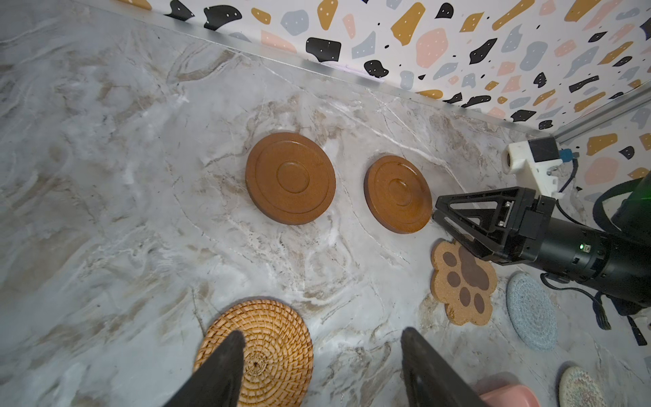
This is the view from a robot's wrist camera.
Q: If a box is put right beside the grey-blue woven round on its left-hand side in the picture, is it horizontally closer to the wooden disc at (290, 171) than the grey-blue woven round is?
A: Yes
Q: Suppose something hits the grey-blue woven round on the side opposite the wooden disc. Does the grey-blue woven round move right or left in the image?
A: Left
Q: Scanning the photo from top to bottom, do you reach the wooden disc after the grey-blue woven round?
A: No
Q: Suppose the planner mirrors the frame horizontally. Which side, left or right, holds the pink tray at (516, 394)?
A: Left
